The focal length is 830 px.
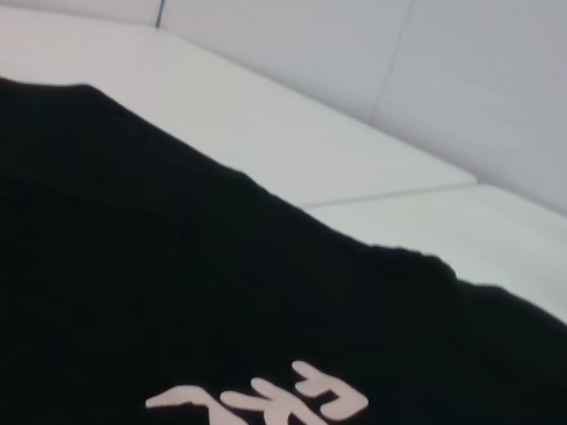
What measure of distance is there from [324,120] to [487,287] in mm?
438

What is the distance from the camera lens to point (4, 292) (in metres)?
0.414

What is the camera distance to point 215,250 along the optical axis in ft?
1.727

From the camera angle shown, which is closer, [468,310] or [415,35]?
[468,310]

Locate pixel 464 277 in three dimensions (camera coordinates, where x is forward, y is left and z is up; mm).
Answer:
(622, -138, -50)

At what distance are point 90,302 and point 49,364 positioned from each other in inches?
2.52

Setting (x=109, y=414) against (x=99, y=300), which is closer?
(x=109, y=414)

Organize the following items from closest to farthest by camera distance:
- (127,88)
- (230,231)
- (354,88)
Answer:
(230,231)
(127,88)
(354,88)

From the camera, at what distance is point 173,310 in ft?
1.452

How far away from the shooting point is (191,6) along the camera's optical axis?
1138 mm

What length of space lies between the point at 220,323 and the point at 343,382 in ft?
0.241

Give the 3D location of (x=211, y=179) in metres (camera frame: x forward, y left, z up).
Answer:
(0.647, 0.056, 0.025)

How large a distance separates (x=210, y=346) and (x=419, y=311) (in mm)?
159

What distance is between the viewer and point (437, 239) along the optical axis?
692 millimetres

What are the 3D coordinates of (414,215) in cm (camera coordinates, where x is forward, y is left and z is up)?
(73.4, -11.7, -0.2)

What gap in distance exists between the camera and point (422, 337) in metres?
0.483

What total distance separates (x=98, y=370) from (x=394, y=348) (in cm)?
16.9

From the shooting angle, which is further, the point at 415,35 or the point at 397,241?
the point at 415,35

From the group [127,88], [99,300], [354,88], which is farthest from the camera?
[354,88]

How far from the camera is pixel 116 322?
16.37 inches

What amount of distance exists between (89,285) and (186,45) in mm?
733

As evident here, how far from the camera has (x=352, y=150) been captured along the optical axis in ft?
2.896

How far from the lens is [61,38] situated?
0.942 metres
